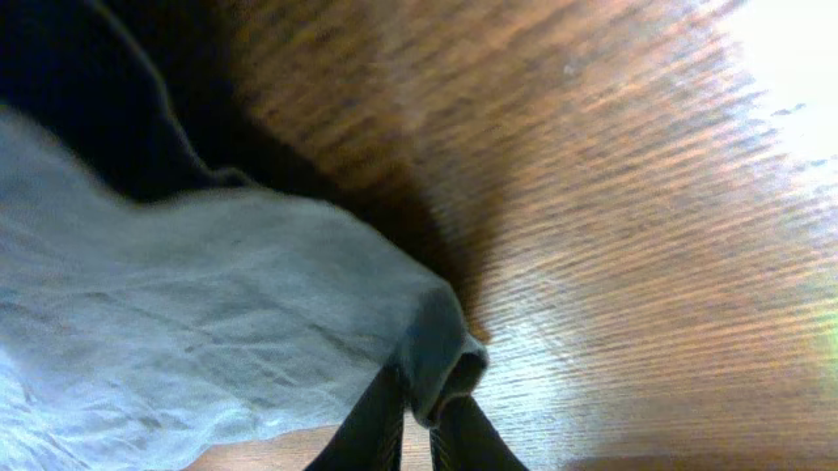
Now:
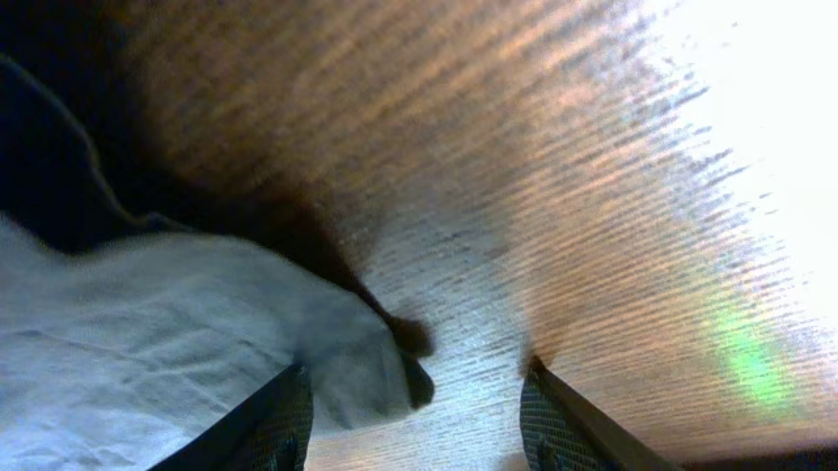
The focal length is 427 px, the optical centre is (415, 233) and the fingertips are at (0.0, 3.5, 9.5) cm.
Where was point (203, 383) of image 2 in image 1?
[268, 359]
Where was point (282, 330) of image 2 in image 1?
[360, 316]
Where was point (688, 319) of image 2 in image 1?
out of view
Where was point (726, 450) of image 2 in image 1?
out of view
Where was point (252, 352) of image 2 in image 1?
[322, 337]
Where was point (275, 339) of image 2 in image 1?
[350, 325]
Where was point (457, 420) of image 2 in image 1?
[532, 418]
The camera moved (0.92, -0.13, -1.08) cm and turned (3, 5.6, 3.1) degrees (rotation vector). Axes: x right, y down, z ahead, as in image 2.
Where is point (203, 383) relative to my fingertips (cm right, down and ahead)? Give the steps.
Same point in image 1: (268, 359)
Lens distortion: small, but the parallax is too slight for a reliable depth
Depth by eye: about 10.4 cm
Right of the camera = (x - centre x) * depth / focal length = (203 - 415) * 10.4 / 427 = -5.2 cm
Down from the camera = (y - centre y) * depth / focal length = (383 - 233) * 10.4 / 427 = 3.7 cm
From the fingertips = (right, down, depth) - fingertips = (-5.2, 3.7, 10.4) - (0.0, 3.5, 9.5) = (-5.2, 0.2, 0.9) cm
If I closed now, would that point be between the fingertips? no
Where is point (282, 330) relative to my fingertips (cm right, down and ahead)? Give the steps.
Same point in image 1: (360, 316)
Lens distortion: small
Corrected for the turn = (360, 316) rotated by (-3, -5.6, -3.1) degrees = (321, 345)
Shift in x = 321 - 282 = 39 px
Pixels from centre = 321 - 415 = -94 px
Depth = (focal length * move right - pixels from centre * move ahead) / shift = (427 * 0.92 - (-94) * (-1.08)) / 39 = (392.84 - 101.52) / 39 = 291.32 / 39 = 7.5 cm
Right of the camera = (x - centre x) * depth / focal length = (282 - 415) * 7.5 / 427 = -2.3 cm
Down from the camera = (y - centre y) * depth / focal length = (330 - 233) * 7.5 / 427 = 1.7 cm
From the fingertips = (right, down, depth) - fingertips = (-2.3, 1.7, 7.5) - (0.0, 3.5, 9.5) = (-2.3, -1.8, -2.0) cm
If I closed now, would that point be between the fingertips? no
